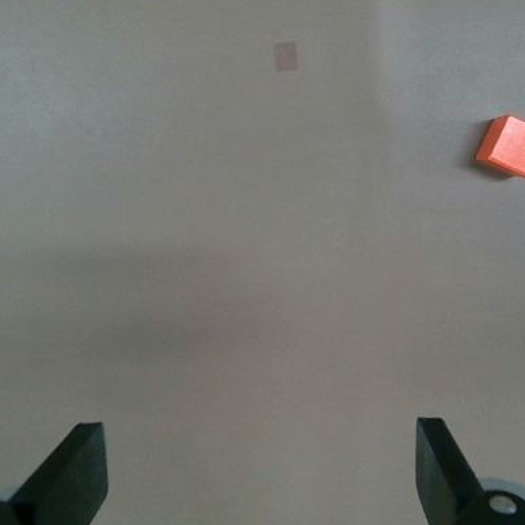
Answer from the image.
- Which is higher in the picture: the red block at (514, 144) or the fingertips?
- In the picture, the red block at (514, 144) appears higher than the fingertips.
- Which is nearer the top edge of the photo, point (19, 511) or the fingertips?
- The fingertips are nearer the top of the photo than point (19, 511).
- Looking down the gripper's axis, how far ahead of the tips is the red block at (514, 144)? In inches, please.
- 14.6 inches from the fingertips.
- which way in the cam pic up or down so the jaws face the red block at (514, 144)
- It has to go up to point at the red block at (514, 144).
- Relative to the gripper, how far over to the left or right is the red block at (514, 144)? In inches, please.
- Roughly 8.9 inches right for the red block at (514, 144).
